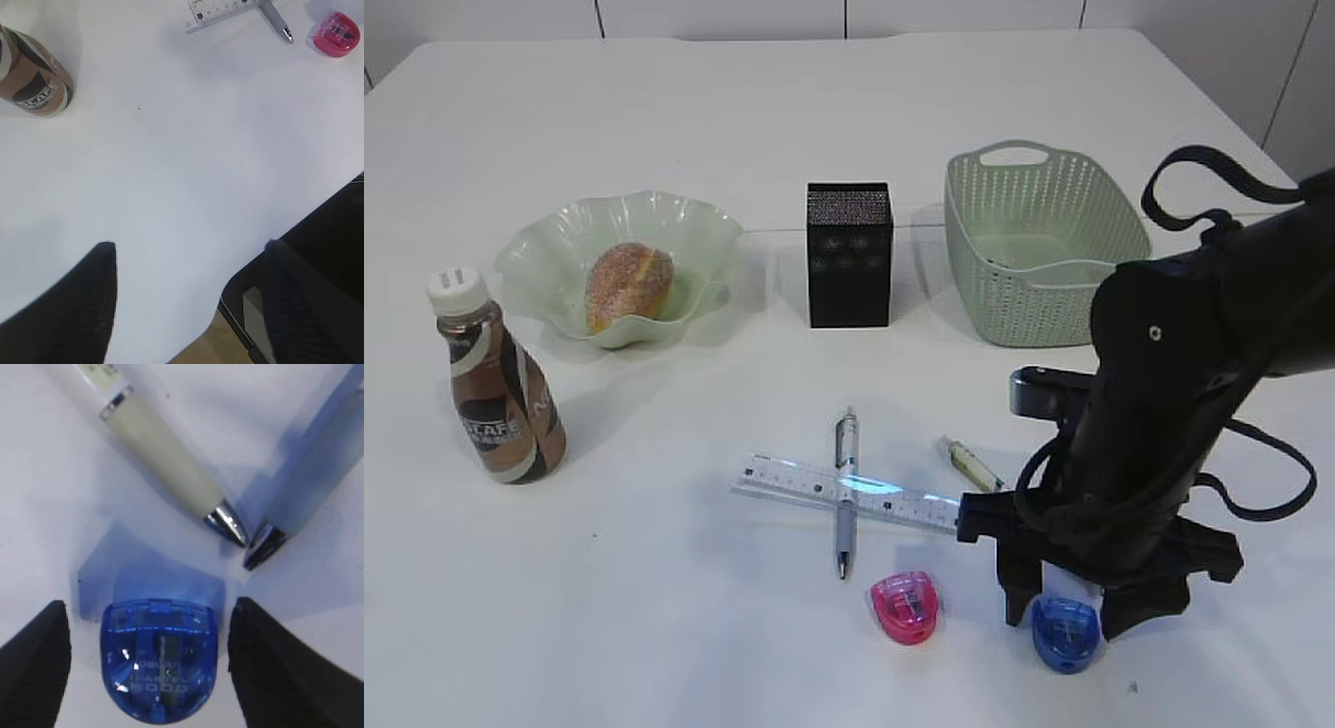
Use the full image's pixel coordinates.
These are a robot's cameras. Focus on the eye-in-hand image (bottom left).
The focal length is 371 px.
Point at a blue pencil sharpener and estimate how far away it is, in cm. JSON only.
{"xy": [159, 656], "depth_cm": 11.4}
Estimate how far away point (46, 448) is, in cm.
11.1
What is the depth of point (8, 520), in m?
0.120
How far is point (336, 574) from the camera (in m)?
0.119
